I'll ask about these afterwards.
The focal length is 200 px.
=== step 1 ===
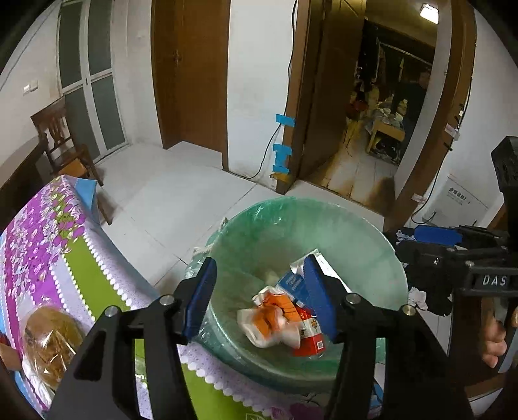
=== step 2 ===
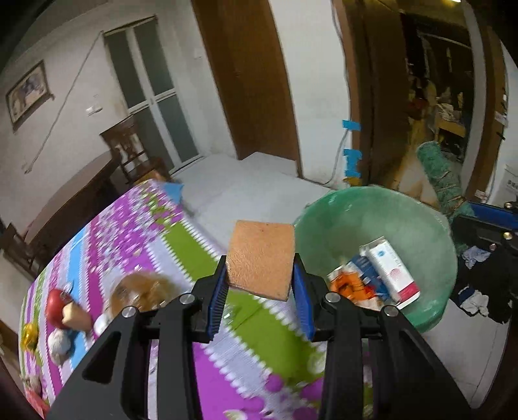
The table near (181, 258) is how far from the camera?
about 0.26m
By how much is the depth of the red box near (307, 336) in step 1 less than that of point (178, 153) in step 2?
2.07m
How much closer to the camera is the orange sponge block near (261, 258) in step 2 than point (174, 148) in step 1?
1.76m
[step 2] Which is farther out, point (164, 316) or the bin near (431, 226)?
the bin near (431, 226)
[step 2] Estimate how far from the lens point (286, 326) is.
about 0.17m
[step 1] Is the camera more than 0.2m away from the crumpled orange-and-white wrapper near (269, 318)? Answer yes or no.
yes
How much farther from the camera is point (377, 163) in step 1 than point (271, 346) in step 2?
1.78m
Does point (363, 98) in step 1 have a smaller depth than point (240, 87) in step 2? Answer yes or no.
no
